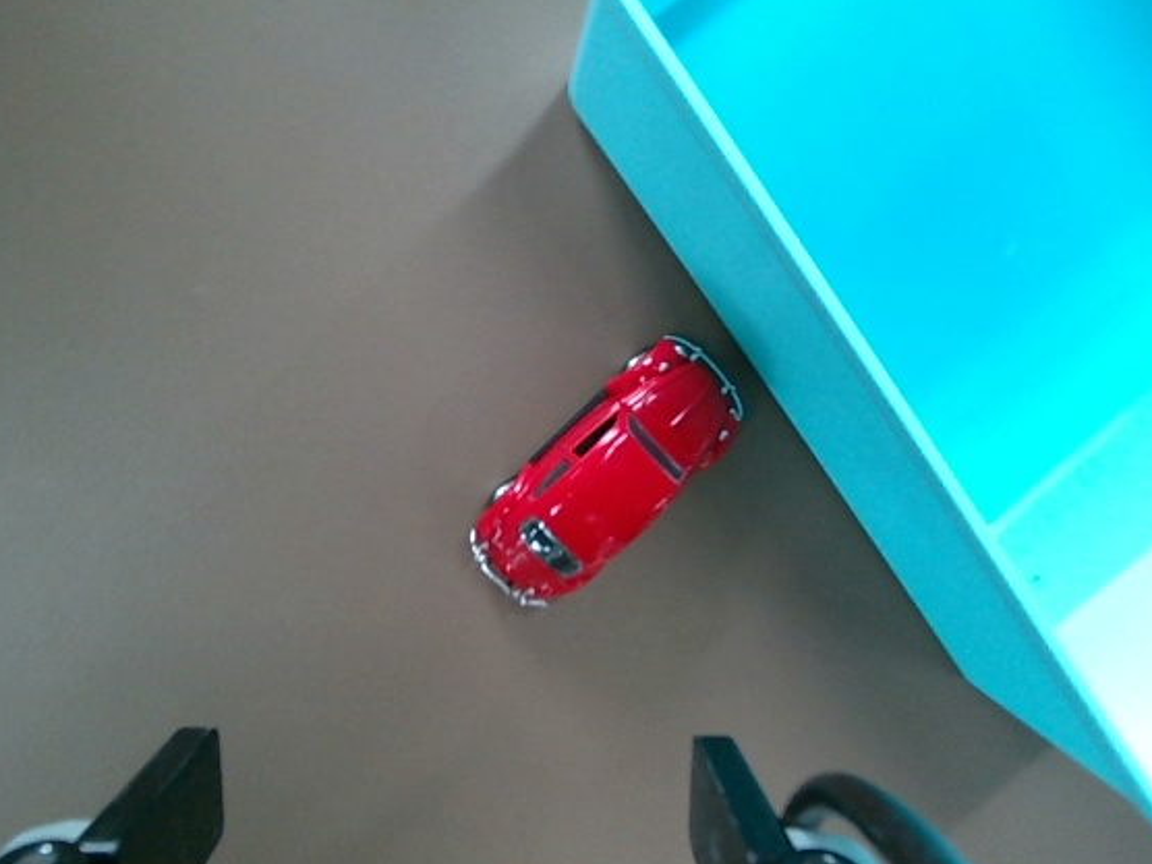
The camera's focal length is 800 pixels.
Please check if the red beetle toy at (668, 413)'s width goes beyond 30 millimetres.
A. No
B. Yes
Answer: B. Yes
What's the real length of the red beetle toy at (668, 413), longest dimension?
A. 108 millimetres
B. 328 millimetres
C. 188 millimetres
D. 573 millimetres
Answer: A. 108 millimetres
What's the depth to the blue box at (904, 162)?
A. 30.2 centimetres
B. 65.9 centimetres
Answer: A. 30.2 centimetres
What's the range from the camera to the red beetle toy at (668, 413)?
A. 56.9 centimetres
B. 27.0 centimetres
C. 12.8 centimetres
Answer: B. 27.0 centimetres
